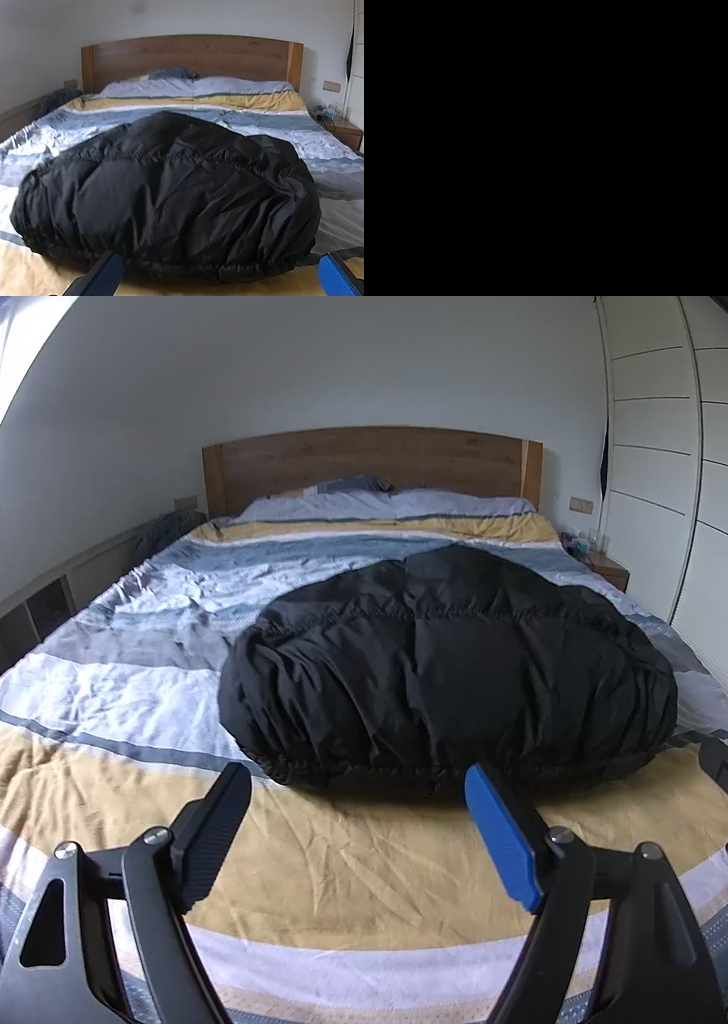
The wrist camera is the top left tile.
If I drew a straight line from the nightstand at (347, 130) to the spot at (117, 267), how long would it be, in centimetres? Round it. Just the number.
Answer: 179
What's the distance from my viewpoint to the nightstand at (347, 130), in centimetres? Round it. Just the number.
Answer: 138
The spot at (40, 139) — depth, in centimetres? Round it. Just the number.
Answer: 94
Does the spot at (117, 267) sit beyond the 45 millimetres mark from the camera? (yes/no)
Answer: Yes.
